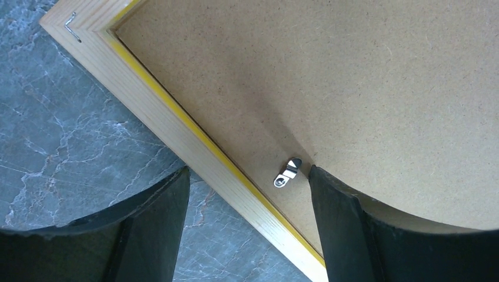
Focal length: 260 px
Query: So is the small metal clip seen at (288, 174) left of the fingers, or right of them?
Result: Right.
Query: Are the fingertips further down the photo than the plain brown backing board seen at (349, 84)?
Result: Yes.
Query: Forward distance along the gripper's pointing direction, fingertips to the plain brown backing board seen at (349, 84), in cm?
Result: 2.6 cm.
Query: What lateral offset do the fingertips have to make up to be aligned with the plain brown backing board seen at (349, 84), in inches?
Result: 2.0 in right.
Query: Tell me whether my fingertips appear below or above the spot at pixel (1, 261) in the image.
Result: Above.
